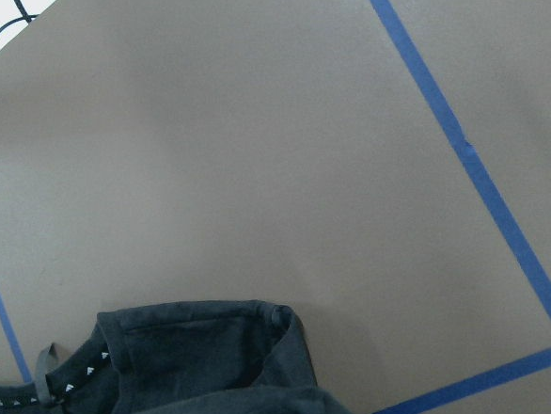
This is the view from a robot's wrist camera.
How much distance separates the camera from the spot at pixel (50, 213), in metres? about 0.369 m
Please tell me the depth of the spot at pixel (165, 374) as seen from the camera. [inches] about 12.7 in
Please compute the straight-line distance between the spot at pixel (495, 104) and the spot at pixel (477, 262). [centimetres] about 9.5 cm
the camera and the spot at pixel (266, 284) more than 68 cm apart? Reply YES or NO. NO
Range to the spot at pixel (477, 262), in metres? about 0.259 m
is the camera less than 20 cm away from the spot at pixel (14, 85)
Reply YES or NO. NO
